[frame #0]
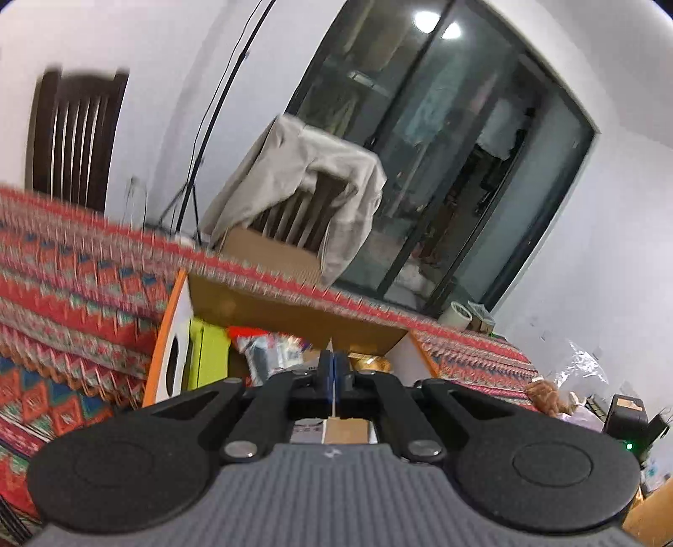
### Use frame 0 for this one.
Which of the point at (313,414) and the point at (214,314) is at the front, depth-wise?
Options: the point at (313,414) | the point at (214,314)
the point at (313,414)

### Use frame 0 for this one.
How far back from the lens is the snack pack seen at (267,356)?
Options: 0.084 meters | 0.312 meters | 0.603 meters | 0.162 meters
0.312 meters

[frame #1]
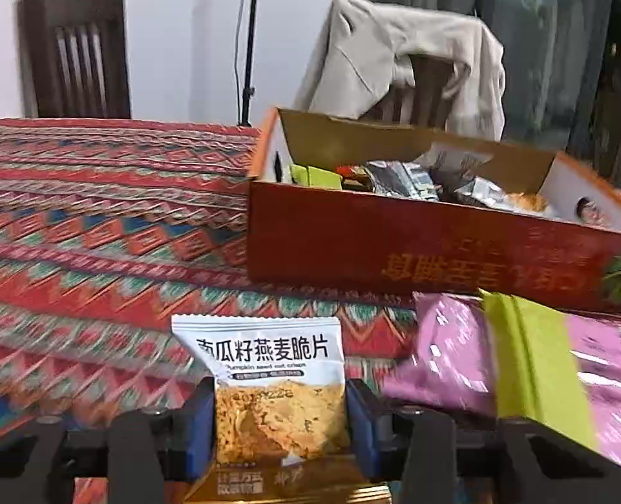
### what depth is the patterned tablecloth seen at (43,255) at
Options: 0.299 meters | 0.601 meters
0.299 meters

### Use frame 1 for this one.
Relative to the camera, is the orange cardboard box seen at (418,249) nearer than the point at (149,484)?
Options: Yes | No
No

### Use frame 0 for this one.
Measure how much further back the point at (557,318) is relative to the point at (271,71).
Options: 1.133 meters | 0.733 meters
0.733 meters

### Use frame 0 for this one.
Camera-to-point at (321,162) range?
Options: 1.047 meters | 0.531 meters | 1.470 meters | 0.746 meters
1.047 meters

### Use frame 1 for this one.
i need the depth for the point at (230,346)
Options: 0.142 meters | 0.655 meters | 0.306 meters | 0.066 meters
0.142 meters

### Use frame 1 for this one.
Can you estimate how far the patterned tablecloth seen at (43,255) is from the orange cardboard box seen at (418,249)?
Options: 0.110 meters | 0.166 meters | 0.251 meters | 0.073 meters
0.251 meters

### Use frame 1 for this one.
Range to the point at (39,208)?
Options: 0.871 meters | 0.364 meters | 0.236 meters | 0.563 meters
0.364 meters

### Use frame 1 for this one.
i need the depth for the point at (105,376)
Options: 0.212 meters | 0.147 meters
0.212 meters

